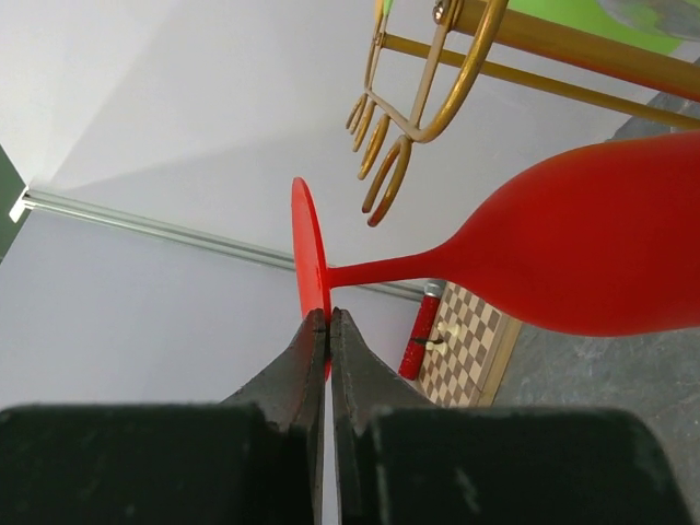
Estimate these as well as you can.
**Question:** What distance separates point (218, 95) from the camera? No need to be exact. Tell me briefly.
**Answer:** 0.68 meters, roughly.

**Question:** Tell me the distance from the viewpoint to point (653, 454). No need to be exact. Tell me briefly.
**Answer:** The depth is 0.03 meters.

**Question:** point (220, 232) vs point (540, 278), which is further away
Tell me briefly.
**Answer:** Point (220, 232) is the more distant one.

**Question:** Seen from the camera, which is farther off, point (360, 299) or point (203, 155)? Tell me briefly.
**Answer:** Point (360, 299), it's more distant.

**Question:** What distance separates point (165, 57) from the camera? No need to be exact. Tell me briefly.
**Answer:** Around 0.63 meters.

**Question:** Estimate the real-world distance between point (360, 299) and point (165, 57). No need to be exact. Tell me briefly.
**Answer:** Looks like 0.64 meters.

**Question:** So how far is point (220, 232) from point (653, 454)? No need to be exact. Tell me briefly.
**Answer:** Just about 1.04 meters.

